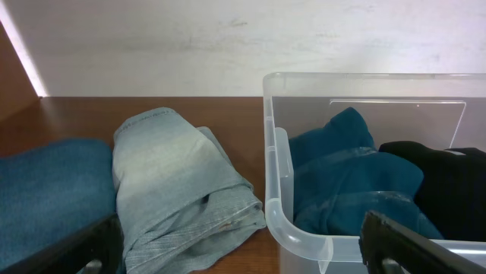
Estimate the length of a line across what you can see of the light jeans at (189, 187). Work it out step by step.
True span: about 15.0 cm
Edges: (117, 198), (246, 180)
Apparent span = sqrt((246 - 117)^2 + (198 - 180)^2) = 130 px
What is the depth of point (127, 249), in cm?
22.3
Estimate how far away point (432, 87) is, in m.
0.343
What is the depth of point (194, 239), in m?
0.245
